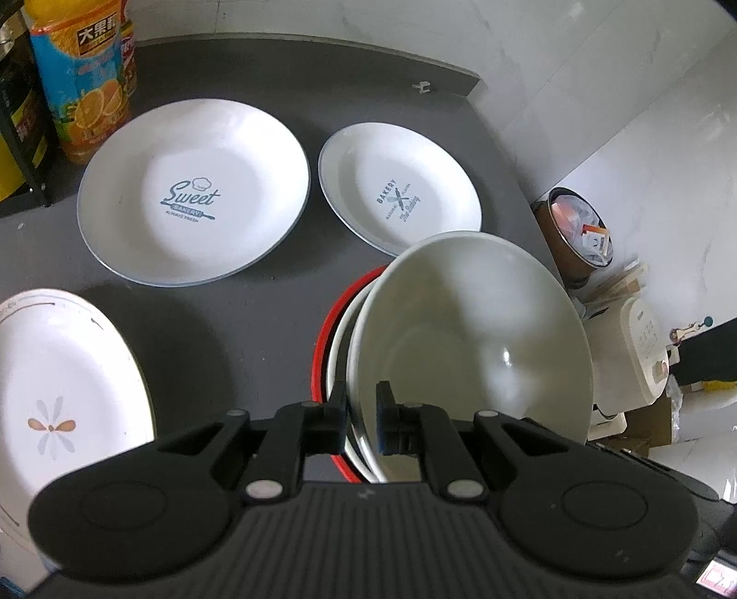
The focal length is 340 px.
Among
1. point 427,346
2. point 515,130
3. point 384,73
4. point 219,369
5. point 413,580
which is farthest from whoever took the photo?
point 515,130

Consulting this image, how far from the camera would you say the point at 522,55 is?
0.433m

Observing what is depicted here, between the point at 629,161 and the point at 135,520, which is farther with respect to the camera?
the point at 629,161

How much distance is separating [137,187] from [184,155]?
2.25 inches

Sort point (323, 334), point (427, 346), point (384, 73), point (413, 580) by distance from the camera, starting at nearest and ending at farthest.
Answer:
point (413, 580), point (323, 334), point (427, 346), point (384, 73)

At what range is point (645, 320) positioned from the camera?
1.648 ft

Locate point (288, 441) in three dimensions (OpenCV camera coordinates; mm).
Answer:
(-19, 33, 79)

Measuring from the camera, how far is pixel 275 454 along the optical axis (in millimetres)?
72

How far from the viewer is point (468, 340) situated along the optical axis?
21.7 cm

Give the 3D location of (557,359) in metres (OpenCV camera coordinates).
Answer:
(0.121, 0.032, 0.190)

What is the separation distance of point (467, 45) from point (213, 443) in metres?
0.598

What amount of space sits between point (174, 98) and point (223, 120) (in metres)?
0.105

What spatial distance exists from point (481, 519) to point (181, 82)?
0.487 m

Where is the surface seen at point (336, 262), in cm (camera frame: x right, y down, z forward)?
(-2.7, -4.0, 30.2)

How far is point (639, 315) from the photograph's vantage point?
49.7cm

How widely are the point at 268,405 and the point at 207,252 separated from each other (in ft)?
0.438

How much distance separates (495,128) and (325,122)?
1.509ft

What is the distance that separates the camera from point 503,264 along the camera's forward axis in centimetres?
18.9

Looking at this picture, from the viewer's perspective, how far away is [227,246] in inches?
10.47

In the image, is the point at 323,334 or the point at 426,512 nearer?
the point at 426,512

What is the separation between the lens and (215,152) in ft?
0.955

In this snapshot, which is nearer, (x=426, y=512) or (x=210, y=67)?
(x=426, y=512)

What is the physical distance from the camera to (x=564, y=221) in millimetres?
707
